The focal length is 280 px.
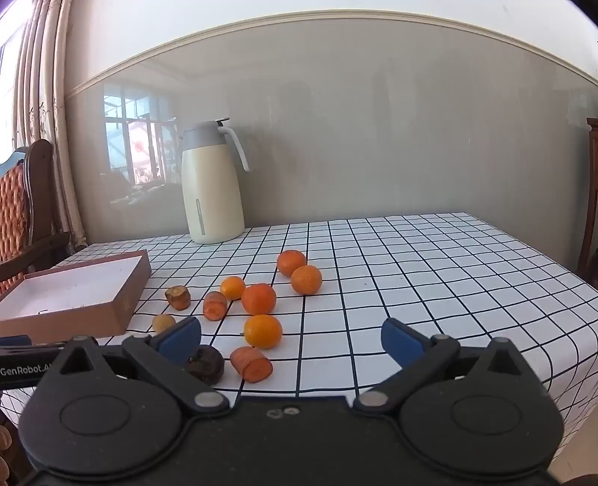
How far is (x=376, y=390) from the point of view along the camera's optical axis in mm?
59

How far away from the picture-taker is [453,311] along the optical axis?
269mm

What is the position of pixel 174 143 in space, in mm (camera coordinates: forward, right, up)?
(669, -320, 300)

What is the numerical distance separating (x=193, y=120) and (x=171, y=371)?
732 mm

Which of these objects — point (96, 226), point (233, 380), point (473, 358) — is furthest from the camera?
point (96, 226)

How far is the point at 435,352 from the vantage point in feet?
0.246

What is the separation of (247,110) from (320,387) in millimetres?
644

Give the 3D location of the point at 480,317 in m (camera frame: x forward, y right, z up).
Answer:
(0.246, 0.202, -0.068)

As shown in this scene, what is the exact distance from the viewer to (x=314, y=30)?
0.539 meters

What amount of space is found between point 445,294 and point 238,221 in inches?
18.21

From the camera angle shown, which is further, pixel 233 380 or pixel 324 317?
pixel 324 317

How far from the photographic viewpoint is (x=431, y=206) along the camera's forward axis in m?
0.668

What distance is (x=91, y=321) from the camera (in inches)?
10.66

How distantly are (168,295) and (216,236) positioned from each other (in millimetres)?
272

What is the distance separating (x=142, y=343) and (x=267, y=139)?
0.651m

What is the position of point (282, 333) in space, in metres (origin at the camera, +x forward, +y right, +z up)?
(0.281, -0.011, -0.082)

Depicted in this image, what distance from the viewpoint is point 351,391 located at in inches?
7.63

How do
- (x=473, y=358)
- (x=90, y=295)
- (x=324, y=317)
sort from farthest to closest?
(x=90, y=295), (x=324, y=317), (x=473, y=358)

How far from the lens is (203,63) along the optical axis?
0.588 metres

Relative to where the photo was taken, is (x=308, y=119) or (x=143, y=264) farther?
(x=308, y=119)

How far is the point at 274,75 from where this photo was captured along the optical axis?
592 millimetres

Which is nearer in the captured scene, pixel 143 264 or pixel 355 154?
pixel 143 264

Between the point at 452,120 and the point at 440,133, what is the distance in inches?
2.18
